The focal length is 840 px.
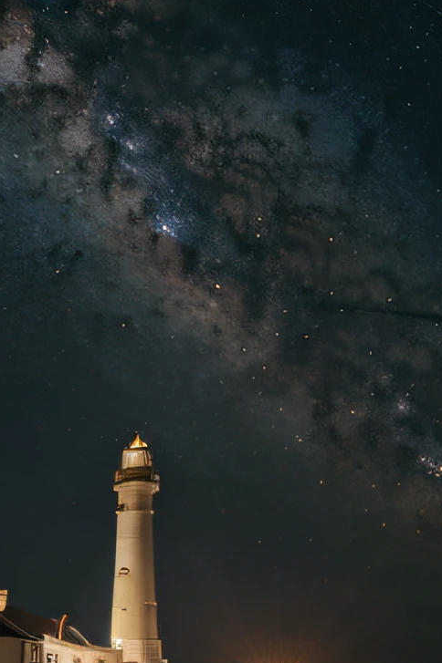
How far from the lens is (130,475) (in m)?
60.4

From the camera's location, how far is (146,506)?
59.8 metres

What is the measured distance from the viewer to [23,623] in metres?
50.9

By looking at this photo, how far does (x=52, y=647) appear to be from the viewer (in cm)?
4641

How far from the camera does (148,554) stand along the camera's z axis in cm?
5848
